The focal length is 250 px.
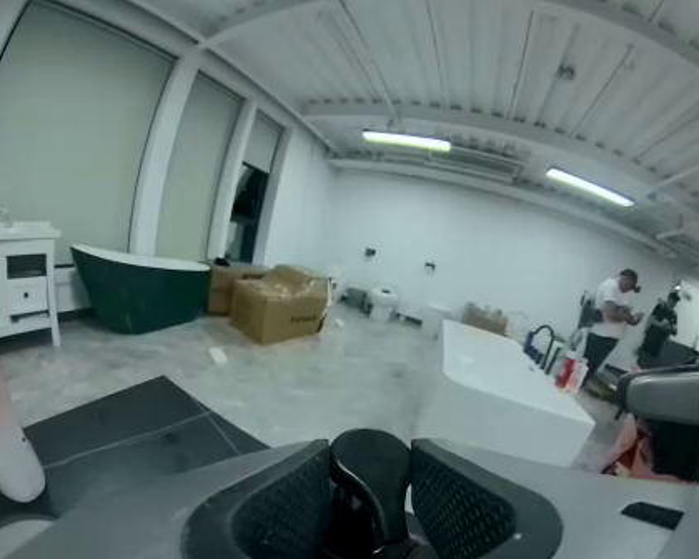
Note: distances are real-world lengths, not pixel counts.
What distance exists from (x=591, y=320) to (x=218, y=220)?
430.8 centimetres

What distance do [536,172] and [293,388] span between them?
4.366m

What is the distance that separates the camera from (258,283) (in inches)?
95.10

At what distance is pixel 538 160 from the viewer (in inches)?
114.78

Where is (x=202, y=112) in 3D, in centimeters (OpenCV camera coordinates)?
(-164.8, -192.6, 245.3)

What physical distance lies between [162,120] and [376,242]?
11.750 ft

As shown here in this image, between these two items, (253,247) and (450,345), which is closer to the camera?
(450,345)

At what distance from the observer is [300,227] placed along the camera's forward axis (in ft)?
14.331

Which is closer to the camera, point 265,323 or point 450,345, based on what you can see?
point 450,345

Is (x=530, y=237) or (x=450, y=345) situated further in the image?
(x=530, y=237)

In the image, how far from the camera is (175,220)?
2534 mm

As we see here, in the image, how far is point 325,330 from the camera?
9.542 ft

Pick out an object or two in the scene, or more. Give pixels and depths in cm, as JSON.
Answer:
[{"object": "big white tub", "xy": [493, 385], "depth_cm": 97.0}]

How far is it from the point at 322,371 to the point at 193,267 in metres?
1.514

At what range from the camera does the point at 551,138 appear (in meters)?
2.196

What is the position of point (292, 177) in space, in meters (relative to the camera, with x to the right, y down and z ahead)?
(-0.906, -1.631, 3.916)

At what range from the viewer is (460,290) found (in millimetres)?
4080

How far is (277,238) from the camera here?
3912mm
